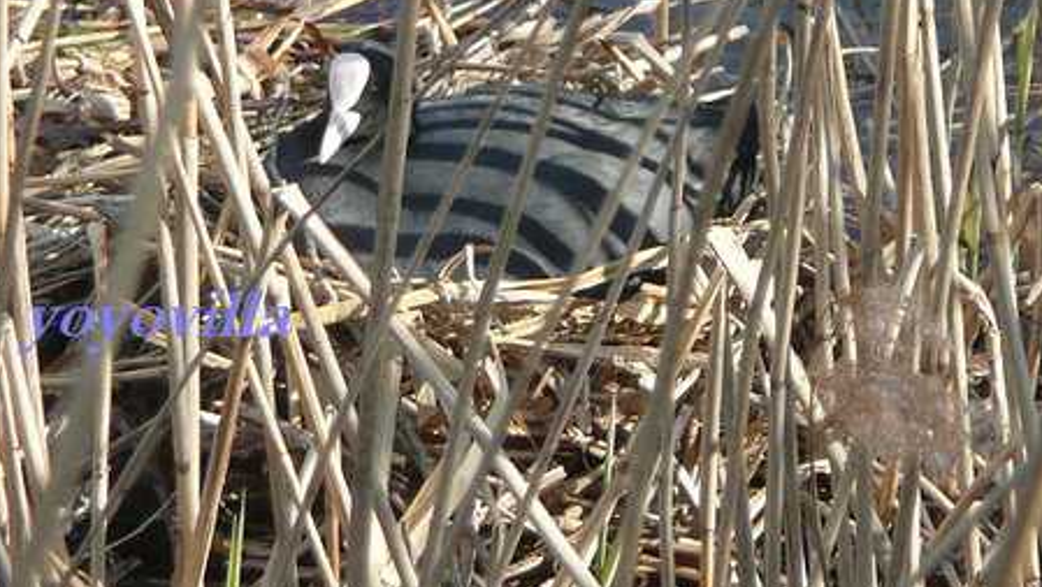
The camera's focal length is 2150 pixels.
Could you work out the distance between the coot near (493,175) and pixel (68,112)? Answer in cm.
About 32 centimetres.
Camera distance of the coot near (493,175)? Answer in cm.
About 143 centimetres.
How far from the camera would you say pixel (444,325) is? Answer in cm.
About 132 centimetres.
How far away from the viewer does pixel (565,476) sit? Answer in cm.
About 129 centimetres.
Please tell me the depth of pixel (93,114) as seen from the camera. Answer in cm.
About 154 centimetres.
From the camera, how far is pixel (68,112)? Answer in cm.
About 155 centimetres.
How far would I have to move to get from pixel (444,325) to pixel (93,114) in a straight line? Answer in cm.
About 36 centimetres.
